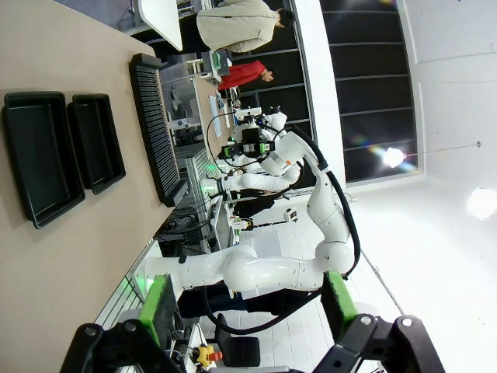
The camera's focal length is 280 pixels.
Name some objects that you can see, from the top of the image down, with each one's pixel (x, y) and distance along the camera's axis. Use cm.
white table: [162, 15], 106.0 cm
black plastic tray: [37, 137], 34.4 cm
black plastic tray: [99, 158], 53.4 cm
black ribbed rack: [170, 189], 90.2 cm
white table: [224, 233], 229.6 cm
white table: [196, 338], 124.7 cm
black office chair: [241, 351], 255.5 cm

